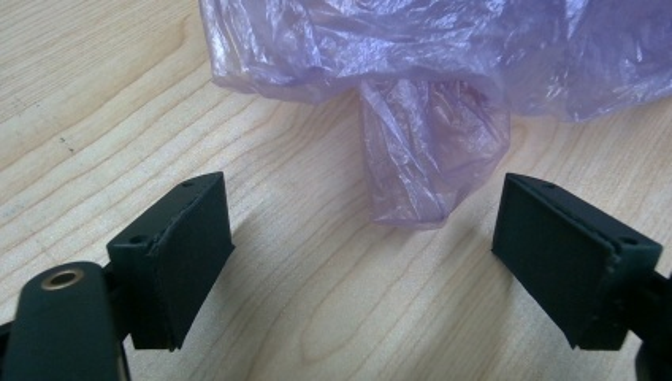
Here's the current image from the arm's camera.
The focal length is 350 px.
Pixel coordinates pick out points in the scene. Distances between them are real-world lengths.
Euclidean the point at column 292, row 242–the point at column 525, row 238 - 6.1 centimetres
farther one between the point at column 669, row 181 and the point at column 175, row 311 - the point at column 669, row 181
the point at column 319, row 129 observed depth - 12.1 centimetres
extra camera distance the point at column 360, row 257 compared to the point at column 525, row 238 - 2.2 centimetres
